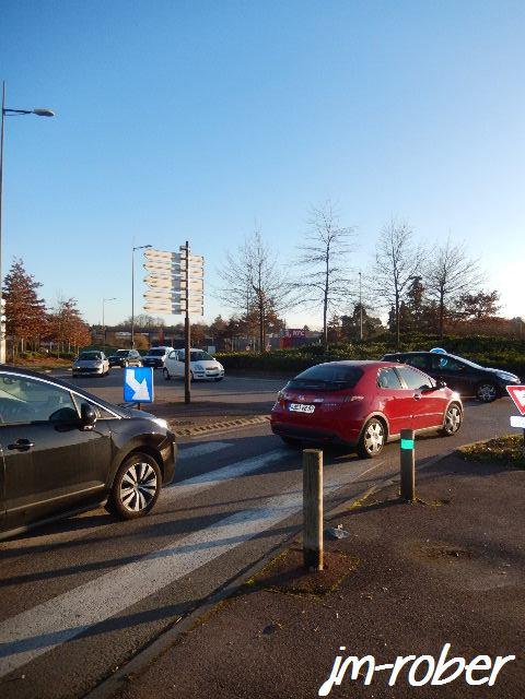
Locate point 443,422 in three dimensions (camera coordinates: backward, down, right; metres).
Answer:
(-10.62, 1.36, 3.40)

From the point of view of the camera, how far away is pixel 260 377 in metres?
30.7

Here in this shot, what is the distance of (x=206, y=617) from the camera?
3654mm

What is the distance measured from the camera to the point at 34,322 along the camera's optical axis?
49281 millimetres

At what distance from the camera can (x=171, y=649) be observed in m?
3.29

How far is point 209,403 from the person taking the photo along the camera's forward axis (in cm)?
1662

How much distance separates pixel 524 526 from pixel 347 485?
2.23m

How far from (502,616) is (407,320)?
38.1 metres

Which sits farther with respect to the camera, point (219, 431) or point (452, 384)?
point (452, 384)

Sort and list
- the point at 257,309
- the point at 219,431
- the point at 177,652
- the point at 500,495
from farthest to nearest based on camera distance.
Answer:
the point at 257,309
the point at 219,431
the point at 500,495
the point at 177,652

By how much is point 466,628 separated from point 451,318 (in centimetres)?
3564

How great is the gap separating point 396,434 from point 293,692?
22.2 ft

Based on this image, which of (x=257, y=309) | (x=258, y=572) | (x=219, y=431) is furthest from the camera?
(x=257, y=309)

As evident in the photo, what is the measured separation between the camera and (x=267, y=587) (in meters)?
4.10

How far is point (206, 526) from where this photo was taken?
5.58 metres

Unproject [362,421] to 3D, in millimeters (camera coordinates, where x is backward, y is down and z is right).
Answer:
(-8453, 1069, 1493)

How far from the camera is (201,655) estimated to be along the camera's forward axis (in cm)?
321

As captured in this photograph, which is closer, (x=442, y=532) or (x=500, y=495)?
(x=442, y=532)

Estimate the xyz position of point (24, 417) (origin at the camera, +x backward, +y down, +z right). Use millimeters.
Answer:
(-4828, 583, -2028)

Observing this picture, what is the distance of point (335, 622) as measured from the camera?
3.60 m

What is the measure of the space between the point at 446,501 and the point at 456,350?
90.3ft

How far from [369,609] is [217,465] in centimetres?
482
